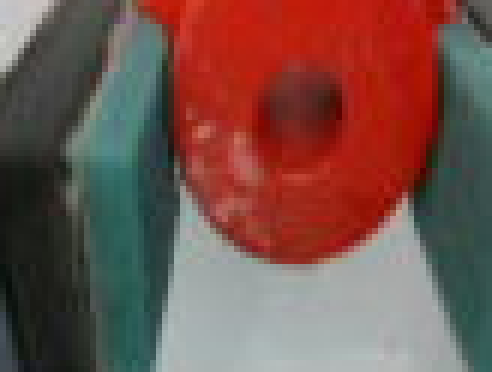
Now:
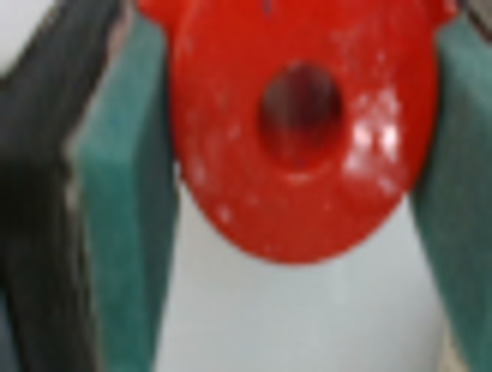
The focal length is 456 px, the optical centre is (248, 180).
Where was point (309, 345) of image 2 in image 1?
out of view
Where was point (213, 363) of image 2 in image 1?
out of view
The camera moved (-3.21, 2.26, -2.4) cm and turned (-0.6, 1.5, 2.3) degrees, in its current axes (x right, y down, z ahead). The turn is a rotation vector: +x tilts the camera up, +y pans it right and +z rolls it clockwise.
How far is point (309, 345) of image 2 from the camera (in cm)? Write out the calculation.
In image 1: out of view, so can't triangulate
Estimated depth ≈ 34.6 cm
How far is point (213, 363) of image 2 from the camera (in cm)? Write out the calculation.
In image 1: out of view, so can't triangulate
Estimated depth ≈ 34.2 cm
